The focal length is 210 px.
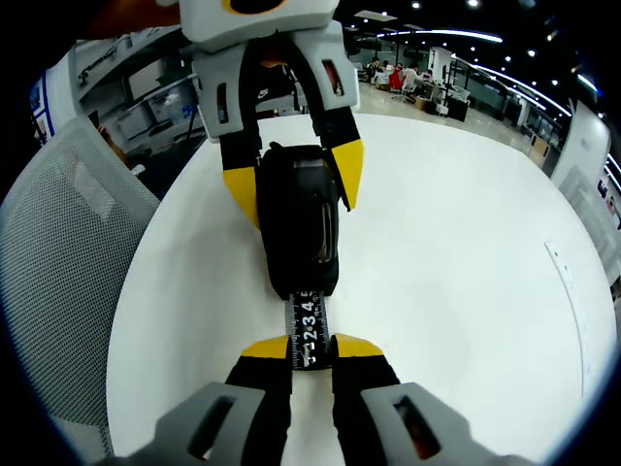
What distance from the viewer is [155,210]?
9.37 inches

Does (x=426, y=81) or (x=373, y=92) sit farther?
(x=373, y=92)

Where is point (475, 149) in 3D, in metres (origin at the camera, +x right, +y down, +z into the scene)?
(0.410, -0.230, 0.358)

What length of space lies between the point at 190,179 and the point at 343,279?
0.269m

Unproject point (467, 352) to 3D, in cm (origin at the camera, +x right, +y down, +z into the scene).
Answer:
(11.7, 8.6, 10.6)

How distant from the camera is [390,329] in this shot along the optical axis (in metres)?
0.127

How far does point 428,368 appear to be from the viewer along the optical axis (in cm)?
10.5

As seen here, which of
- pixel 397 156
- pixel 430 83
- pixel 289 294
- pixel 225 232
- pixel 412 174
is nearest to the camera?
pixel 289 294

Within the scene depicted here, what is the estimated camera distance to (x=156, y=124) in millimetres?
884

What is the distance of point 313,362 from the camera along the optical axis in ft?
0.331

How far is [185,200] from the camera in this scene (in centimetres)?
23.0

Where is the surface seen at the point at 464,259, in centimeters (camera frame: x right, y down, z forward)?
(14.7, 1.9, 16.1)

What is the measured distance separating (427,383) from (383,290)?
81 mm

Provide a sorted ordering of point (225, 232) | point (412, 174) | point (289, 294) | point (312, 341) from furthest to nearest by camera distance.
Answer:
point (412, 174)
point (225, 232)
point (289, 294)
point (312, 341)

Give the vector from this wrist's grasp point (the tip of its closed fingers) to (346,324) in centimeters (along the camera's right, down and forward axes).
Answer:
(1.9, -0.3, 0.7)

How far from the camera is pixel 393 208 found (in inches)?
8.11

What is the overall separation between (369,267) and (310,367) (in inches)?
3.60

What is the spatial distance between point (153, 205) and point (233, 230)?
6.67 inches

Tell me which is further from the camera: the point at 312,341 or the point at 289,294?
the point at 289,294

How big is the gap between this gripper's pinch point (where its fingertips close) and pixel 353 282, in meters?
0.048

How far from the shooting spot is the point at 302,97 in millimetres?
769

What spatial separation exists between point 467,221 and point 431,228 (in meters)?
0.062

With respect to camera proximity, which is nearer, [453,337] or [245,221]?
[453,337]

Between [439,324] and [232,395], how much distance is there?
0.144 metres

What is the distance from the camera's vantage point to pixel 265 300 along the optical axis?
0.145 meters

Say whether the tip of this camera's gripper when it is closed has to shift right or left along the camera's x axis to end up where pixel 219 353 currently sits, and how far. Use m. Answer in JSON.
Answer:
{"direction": "left", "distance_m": 0.070}

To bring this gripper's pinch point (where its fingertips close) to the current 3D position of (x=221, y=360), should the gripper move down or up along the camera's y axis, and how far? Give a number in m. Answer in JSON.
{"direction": "down", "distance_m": 0.022}
